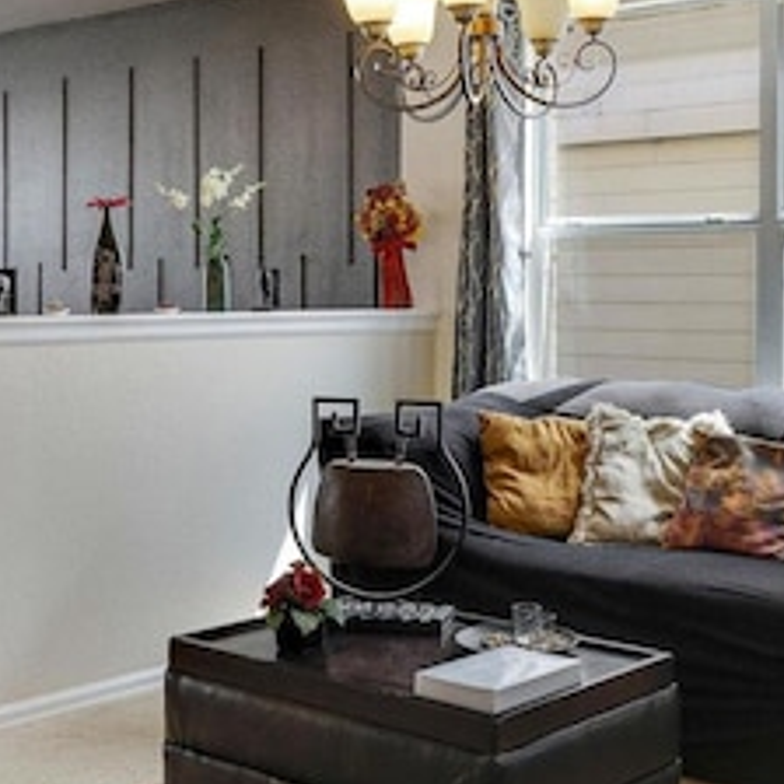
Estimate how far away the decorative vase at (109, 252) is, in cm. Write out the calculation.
Opposite edges: (109, 204), (106, 314)
True span ≈ 38.8 cm
Apparent span = √((109 − 106)² + (314 − 204)²) = 110 px
Focal length ≈ 1420 px
Depth = focal length × true span ÷ apparent span = 1420 × 38.8 ÷ 110 = 500.9 cm
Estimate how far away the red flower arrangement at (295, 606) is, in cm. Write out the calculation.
Opposite edges: (282, 569), (319, 645)
True span ≈ 17.4 cm
Apparent span = √((319 − 282)² + (645 − 569)²) = 85 px
Depth = focal length × true span ÷ apparent span = 1420 × 17.4 ÷ 85 = 290.7 cm
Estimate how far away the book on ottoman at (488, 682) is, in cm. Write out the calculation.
Opposite edges: (433, 701), (576, 656)
True span ≈ 27.4 cm
Apparent span = √((576 − 433)² + (701 − 656)²) = 150 px
Depth = focal length × true span ÷ apparent span = 1420 × 27.4 ÷ 150 = 259.4 cm
